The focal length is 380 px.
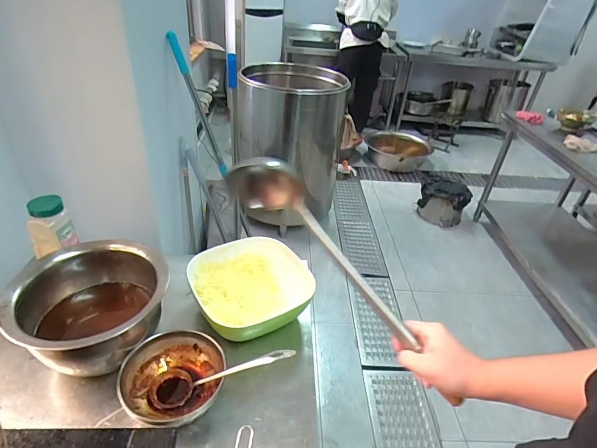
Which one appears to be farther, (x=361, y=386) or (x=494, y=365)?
(x=361, y=386)

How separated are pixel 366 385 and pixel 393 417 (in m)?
0.187

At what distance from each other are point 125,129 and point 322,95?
4.047ft

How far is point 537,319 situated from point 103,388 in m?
2.198

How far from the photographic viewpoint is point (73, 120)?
1.044 m

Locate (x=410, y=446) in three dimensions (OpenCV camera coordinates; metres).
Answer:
(0.421, 0.838, 1.434)

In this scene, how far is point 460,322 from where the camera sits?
209.2cm

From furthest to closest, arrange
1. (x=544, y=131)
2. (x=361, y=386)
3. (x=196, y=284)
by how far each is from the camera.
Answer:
1. (x=544, y=131)
2. (x=361, y=386)
3. (x=196, y=284)

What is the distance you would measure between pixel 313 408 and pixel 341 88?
1.975m

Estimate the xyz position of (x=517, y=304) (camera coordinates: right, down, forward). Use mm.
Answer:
(1255, 460, 2183)

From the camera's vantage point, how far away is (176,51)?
122.1cm

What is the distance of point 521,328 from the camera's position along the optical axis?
2.058 meters

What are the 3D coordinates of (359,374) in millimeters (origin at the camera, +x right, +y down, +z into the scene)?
(272, 671, 1691)

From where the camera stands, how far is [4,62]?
2.847ft

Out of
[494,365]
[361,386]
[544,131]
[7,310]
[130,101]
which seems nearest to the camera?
[494,365]

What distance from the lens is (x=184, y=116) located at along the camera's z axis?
1468 mm

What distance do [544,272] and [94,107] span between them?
2.345 m

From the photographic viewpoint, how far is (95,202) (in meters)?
1.272

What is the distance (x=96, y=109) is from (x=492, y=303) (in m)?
2.166

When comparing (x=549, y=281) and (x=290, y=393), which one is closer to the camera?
(x=290, y=393)

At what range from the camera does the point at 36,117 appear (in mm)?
1000

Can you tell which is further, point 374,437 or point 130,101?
point 374,437

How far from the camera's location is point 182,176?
1518mm
